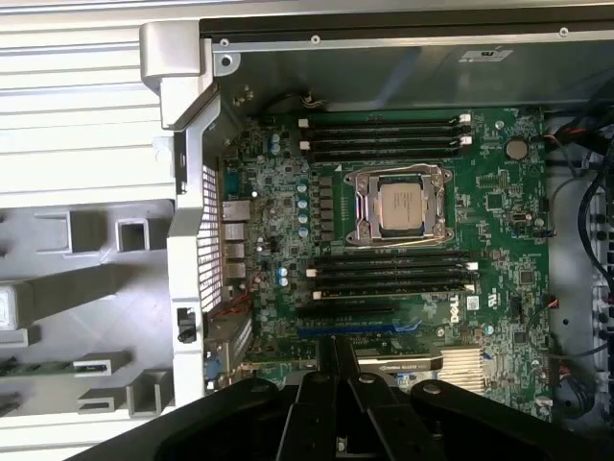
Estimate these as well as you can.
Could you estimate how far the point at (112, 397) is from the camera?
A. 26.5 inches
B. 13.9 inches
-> B
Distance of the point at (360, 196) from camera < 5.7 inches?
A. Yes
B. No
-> B
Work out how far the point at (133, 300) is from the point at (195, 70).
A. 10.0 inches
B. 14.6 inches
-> A
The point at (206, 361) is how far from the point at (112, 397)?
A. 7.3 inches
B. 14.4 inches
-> A
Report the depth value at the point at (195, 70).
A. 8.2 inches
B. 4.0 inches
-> A
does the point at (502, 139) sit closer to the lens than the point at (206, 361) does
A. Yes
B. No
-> B
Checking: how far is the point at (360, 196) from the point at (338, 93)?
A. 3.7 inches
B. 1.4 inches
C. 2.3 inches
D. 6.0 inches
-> A
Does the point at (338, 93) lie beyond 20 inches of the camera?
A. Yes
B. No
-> B
